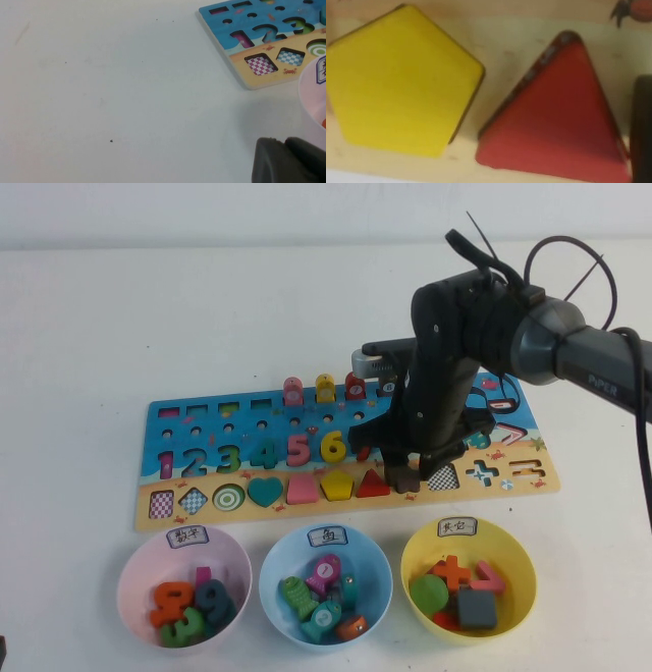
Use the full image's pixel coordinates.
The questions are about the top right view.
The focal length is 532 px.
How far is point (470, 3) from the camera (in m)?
0.12
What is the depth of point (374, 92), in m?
0.12
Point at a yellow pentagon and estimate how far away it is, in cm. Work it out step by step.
Pixel: (400, 80)
Endpoints: (339, 38), (454, 135)
Size in the image = √((454 - 339)² + (135 - 38)²) = 150 px
Actual size ≈ 3.4 cm
Depth = focal length × actual size / size in the image = 532 × 3.4 / 150 = 12.1 cm
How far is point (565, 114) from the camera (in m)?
0.12
